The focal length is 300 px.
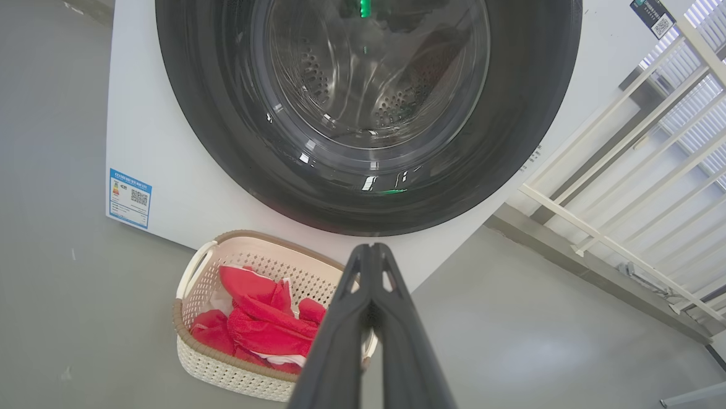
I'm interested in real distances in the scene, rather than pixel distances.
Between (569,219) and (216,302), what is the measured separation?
6.114ft

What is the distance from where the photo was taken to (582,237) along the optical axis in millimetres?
1807

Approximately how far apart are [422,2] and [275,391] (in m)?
0.555

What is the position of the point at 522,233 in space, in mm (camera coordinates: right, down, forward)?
(831, 154, 1542)

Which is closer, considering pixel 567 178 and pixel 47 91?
pixel 47 91

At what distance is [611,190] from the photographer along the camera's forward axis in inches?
61.70

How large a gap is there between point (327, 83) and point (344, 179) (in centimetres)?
14.1

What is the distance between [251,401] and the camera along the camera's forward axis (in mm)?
456

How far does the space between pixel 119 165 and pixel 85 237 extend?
0.163 metres

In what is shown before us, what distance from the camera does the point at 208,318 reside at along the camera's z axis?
1.554 feet

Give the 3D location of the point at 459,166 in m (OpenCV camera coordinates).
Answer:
(0.140, -0.053, 0.439)

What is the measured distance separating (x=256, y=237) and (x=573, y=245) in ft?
6.344

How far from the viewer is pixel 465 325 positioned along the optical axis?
862mm

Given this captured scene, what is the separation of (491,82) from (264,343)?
0.472m

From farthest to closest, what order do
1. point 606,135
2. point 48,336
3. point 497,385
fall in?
point 606,135, point 497,385, point 48,336

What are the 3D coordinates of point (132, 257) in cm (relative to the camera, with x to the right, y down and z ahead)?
(-41.8, 9.7, 54.5)

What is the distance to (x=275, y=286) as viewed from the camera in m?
0.525

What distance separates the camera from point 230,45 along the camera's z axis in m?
0.378

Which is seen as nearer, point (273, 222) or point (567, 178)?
point (273, 222)

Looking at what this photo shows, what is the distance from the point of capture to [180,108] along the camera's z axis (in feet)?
1.429

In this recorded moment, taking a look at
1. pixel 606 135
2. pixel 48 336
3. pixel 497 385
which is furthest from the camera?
pixel 606 135

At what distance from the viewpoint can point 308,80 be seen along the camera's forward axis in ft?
1.492

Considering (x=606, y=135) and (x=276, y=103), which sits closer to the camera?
(x=276, y=103)
